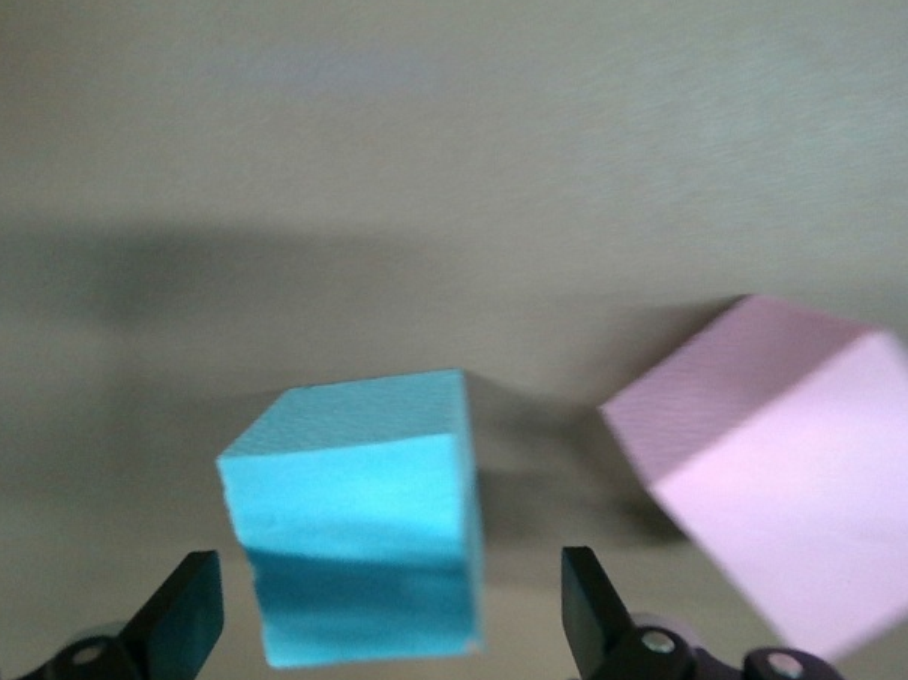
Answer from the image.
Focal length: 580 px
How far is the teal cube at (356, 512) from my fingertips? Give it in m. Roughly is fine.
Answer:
Approximately 0.04 metres.
